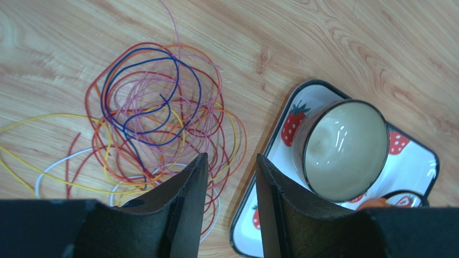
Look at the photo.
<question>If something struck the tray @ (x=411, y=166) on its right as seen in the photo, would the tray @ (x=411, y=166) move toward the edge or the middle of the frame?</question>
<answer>the middle</answer>
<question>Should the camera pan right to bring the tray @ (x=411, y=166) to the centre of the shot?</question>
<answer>yes</answer>
